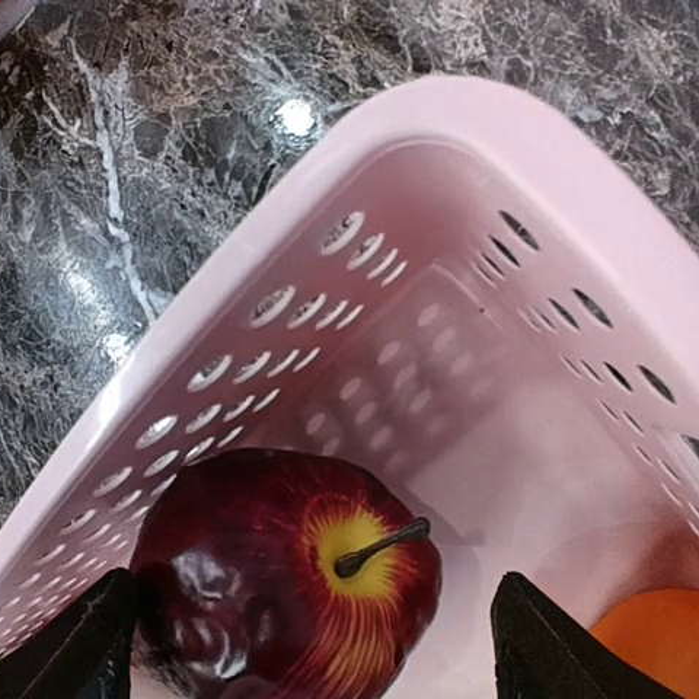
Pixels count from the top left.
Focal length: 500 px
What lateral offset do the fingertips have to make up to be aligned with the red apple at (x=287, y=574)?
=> left 0.5 cm
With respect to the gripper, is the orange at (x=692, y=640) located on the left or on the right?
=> right
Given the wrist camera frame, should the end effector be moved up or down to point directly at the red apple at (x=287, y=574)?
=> up
